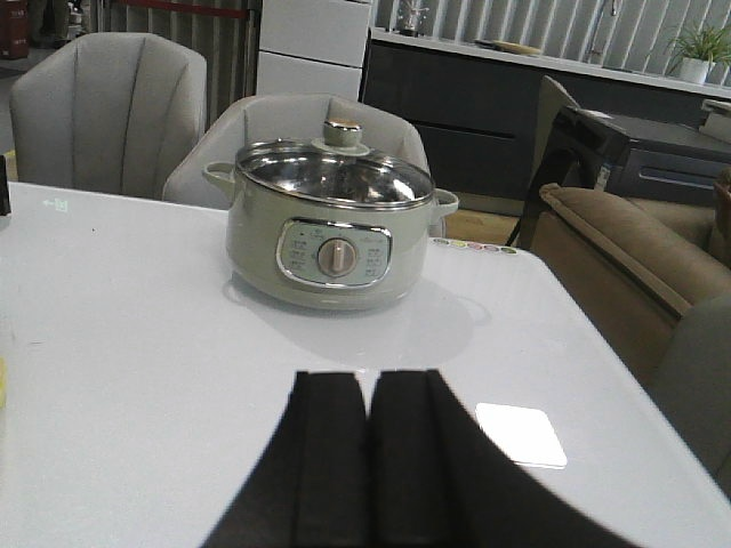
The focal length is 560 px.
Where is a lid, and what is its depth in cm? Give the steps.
Location: (356, 176)
Opposite edges: (237, 161), (433, 186)
Size in pixels = sqrt((433 - 237)**2 + (186 - 161)**2) = 198 px
Physical size ~ 22.9 cm
Distance = focal length * physical size / size in pixels = 560 * 22.9 / 198 = 64.8 cm
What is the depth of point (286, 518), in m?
0.073
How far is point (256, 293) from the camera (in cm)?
66.1
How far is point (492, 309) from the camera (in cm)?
72.1
